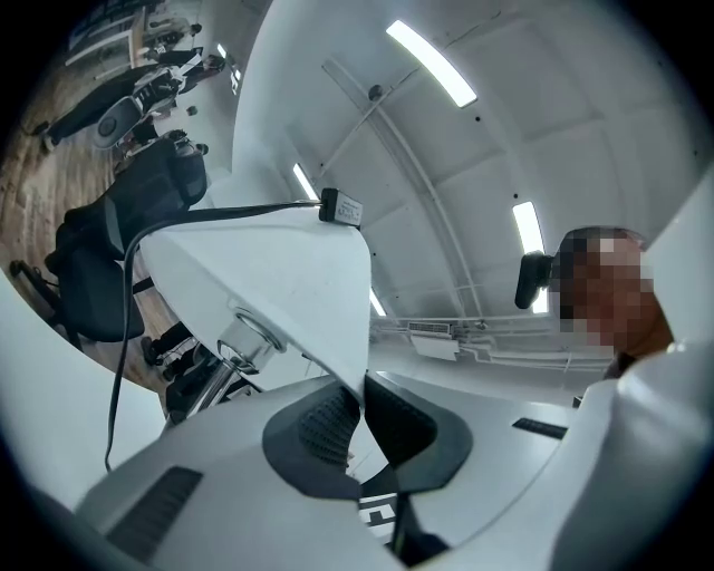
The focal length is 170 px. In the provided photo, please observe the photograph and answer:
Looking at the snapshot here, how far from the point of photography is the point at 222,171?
2.854m

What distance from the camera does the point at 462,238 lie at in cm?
228.1

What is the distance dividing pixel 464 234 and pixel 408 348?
2.789m

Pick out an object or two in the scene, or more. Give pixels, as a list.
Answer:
- shade (279,279)

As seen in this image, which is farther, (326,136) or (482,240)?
(326,136)

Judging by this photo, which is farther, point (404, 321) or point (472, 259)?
point (404, 321)

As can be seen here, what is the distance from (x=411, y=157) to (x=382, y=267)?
2.173m

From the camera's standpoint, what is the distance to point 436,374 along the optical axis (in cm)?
283.6

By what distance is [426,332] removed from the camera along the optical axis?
9.617ft

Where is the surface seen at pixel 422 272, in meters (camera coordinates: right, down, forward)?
(1.165, -0.303, 3.026)

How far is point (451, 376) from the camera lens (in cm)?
263.2

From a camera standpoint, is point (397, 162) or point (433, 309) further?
point (433, 309)

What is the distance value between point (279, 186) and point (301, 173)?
1.626 metres

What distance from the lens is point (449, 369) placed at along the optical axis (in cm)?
278.0

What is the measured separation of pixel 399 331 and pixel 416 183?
9.715ft

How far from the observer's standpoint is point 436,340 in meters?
2.788

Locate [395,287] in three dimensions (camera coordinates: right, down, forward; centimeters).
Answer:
(79.3, -3.7, 368.8)

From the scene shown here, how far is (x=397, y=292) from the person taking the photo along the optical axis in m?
3.756
